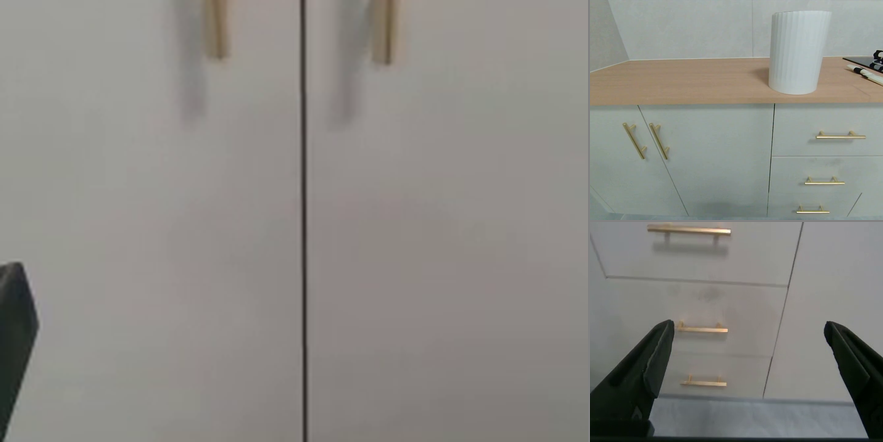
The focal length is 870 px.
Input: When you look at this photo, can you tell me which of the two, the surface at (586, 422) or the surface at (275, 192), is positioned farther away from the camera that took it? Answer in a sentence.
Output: That's the surface at (586, 422).
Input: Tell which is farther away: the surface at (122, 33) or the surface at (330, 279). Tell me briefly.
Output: Probably the surface at (330, 279).
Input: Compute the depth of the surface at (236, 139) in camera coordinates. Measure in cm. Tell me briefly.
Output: 49 cm from the camera.
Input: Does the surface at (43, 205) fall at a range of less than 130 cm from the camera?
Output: Yes.
